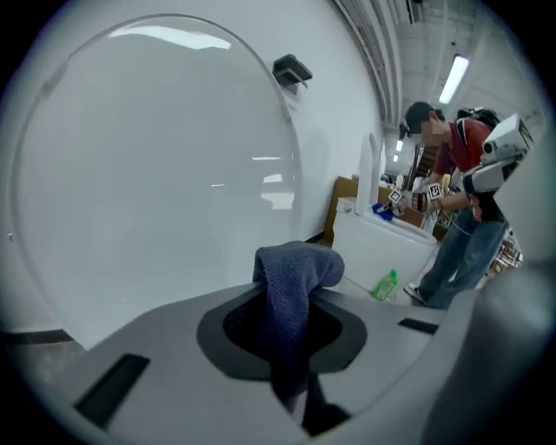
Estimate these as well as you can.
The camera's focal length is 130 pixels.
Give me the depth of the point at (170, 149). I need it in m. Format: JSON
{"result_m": 0.09}
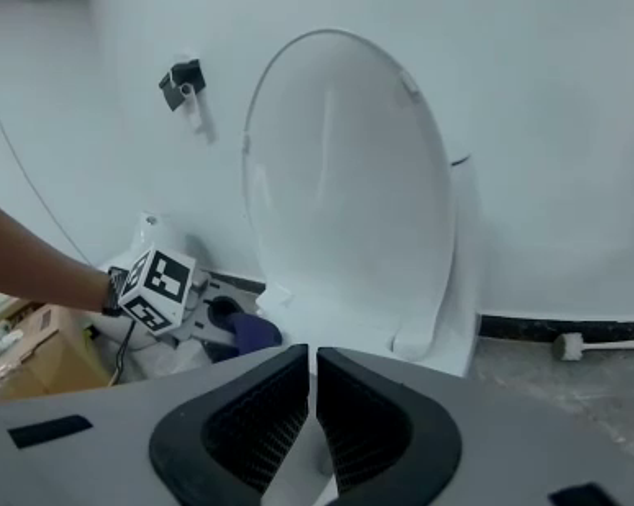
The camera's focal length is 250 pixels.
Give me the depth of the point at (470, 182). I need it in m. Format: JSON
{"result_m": 0.28}
